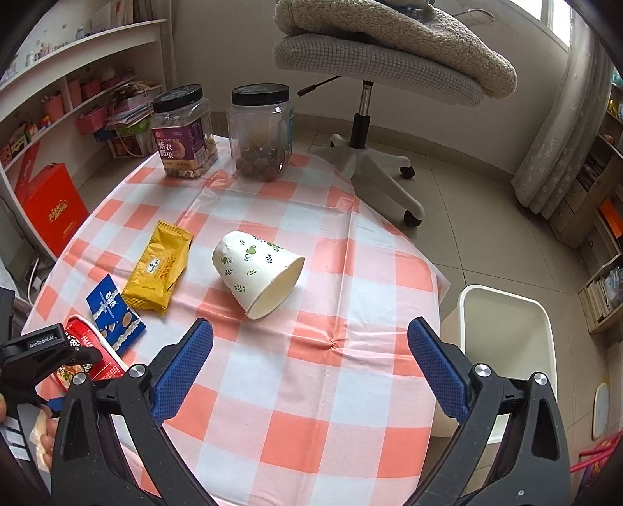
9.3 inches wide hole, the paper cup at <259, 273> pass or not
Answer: Yep.
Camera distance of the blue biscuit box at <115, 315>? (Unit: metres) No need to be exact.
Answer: 0.21
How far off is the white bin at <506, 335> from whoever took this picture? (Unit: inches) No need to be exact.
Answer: 13
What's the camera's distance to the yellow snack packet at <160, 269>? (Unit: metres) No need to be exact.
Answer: 0.27
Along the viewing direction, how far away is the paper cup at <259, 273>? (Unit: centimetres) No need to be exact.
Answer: 23
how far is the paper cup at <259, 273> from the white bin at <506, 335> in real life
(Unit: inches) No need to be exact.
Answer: 18
